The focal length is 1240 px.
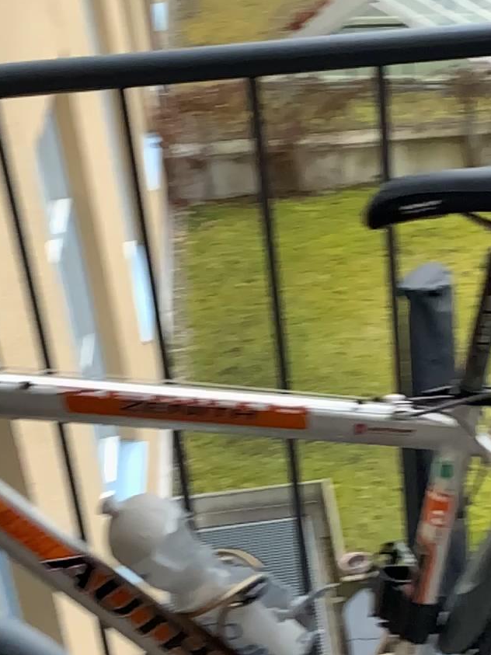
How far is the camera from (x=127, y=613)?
1.19m

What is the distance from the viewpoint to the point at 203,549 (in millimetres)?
1175

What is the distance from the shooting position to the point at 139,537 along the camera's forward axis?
1162 millimetres

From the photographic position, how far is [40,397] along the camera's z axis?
3.53ft

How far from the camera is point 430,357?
1.23m

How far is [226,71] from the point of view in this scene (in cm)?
124

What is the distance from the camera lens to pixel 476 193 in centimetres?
110

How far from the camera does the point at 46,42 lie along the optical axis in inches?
190

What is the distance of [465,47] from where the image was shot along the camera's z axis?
46.1 inches

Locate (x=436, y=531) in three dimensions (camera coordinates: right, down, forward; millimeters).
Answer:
(191, 205, 1232)
